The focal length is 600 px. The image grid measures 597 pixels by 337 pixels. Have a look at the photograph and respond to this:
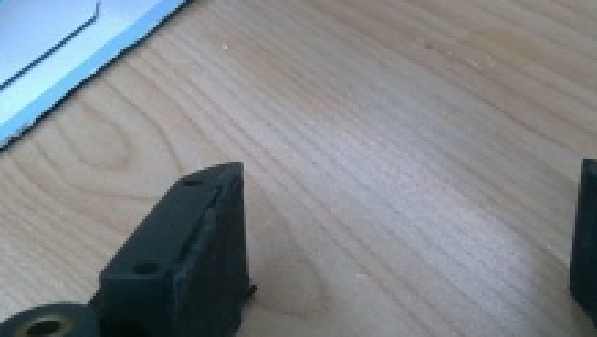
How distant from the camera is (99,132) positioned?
0.128 meters

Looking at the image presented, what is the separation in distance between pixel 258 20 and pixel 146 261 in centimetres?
8.8

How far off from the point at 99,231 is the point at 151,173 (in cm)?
1.5

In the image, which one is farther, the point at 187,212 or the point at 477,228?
the point at 477,228

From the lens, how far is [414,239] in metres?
0.110

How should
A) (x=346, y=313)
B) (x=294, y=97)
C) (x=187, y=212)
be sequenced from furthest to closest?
1. (x=294, y=97)
2. (x=346, y=313)
3. (x=187, y=212)

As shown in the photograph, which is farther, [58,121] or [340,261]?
[58,121]

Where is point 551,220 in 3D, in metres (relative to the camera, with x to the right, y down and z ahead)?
(0.048, 0.010, 0.109)

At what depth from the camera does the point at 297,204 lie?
4.56 inches

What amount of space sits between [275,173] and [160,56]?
4.2cm

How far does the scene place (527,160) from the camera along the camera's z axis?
0.116 meters

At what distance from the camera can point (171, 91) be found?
0.434 feet

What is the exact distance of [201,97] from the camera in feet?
0.429

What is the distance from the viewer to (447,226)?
0.362 feet

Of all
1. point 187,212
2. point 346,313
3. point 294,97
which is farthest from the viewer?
point 294,97

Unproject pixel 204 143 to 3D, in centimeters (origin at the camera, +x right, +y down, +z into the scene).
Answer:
(-1.9, -0.5, 12.5)

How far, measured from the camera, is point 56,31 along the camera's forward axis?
0.142m

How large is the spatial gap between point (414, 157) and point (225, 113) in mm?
41

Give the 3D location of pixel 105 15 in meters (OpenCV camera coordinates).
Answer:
(-0.045, -0.036, 0.144)

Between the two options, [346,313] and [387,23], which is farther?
[387,23]

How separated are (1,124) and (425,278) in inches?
3.64

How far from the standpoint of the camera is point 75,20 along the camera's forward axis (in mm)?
144

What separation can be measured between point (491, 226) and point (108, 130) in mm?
80
